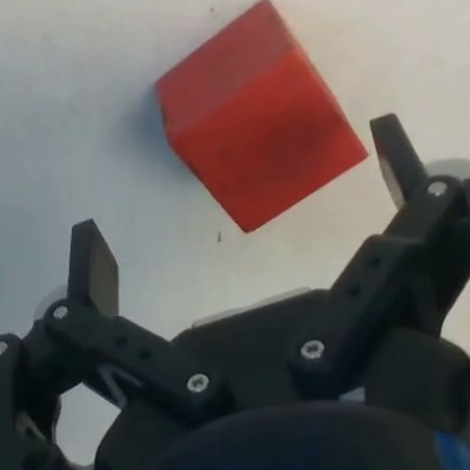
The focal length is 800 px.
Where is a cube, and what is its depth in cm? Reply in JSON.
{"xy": [260, 116], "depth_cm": 25.5}
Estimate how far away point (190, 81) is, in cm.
28.1
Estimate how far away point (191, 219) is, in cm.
34.1
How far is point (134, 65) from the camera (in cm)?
29.9
